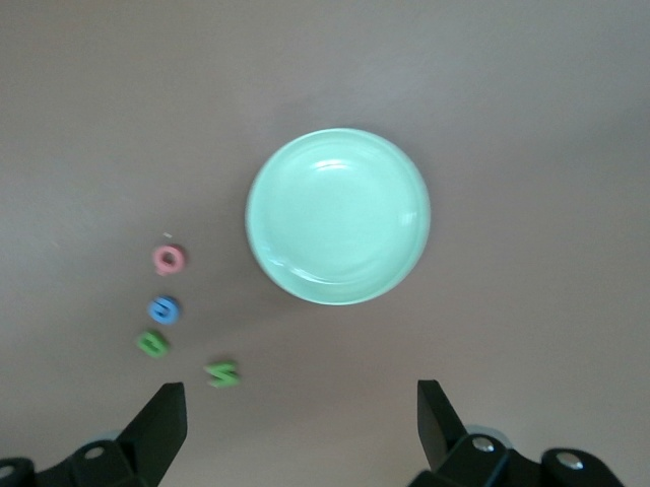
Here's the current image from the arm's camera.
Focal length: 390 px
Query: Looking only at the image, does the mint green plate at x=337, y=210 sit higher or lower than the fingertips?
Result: higher
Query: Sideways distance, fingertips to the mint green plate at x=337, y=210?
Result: right 2.6 cm
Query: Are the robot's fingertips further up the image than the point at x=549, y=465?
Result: yes
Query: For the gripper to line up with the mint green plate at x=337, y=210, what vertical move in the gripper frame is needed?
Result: up 6.5 cm
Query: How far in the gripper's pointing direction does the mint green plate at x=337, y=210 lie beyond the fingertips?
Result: 30.1 cm
